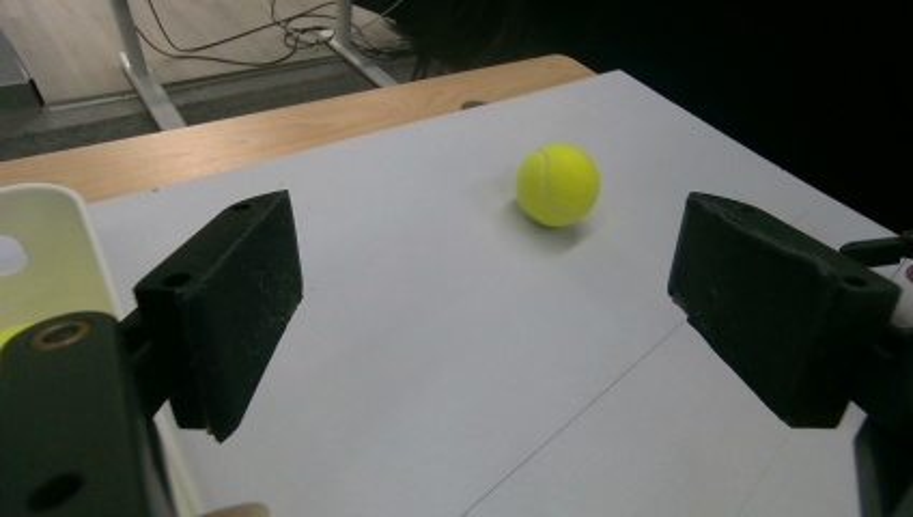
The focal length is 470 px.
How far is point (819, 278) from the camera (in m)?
0.068
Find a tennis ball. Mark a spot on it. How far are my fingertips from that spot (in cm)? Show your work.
Where the fingertips would meet: pixel (476, 238), depth ≈ 10.8 cm
Tennis ball: pixel (558, 173), depth ≈ 35.1 cm
Ahead = object depth - fingertip depth = 35.1 - 10.8 = 24.3 cm
Right of the fingertips ≈ 7.2 cm
Down from the fingertips ≈ -5.9 cm
Distance = √(ahead² + right² + down²) = √(24.3² + 7.2² + (-5.9)²) = 26.0 cm
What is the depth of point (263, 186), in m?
0.363
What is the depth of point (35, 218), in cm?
20.4
